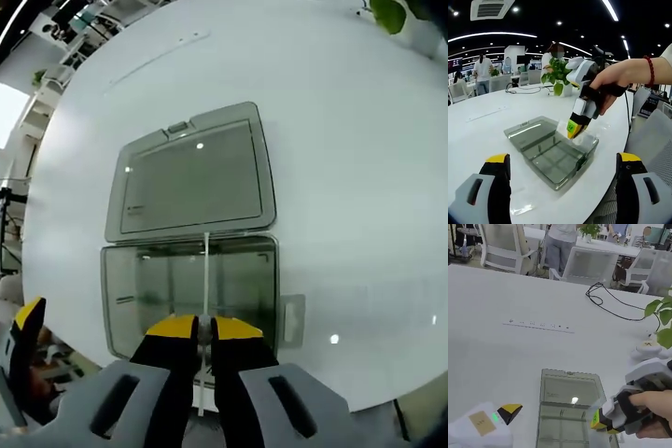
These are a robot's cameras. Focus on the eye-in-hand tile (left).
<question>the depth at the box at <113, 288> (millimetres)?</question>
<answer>170 millimetres</answer>
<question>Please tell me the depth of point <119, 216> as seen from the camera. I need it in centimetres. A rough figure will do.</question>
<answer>19 centimetres</answer>
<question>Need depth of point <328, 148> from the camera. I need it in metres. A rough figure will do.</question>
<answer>0.16 metres</answer>
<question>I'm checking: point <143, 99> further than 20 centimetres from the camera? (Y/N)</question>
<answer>Y</answer>
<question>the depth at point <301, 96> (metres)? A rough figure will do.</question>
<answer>0.17 metres</answer>
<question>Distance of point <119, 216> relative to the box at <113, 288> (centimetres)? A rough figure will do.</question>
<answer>8 centimetres</answer>
